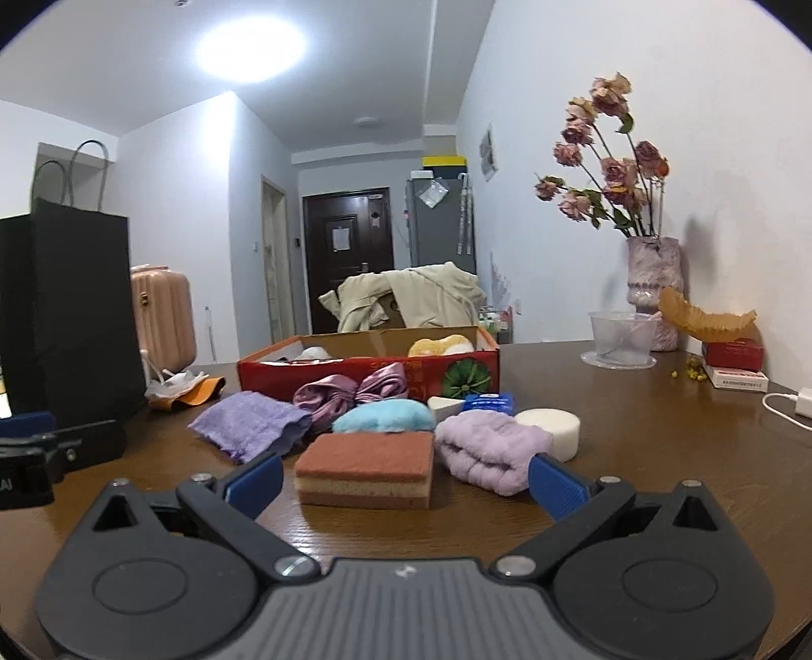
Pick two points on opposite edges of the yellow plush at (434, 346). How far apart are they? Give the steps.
Real size ≈ 9.7 cm
Opposite edges: (409, 349), (470, 342)
Size in pixels = sqrt((470 - 409)^2 + (349 - 342)^2) = 61 px
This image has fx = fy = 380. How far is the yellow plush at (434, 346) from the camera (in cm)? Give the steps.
Distance from the camera = focal length * real size / size in pixels = 380 * 9.7 / 61 = 60.4 cm
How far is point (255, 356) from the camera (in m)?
0.502
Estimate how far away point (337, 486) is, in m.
0.259
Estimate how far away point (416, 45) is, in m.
2.079
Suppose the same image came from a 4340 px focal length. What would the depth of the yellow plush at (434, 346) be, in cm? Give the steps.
Distance from the camera = focal length * real size / size in pixels = 4340 * 9.7 / 61 = 690.1 cm
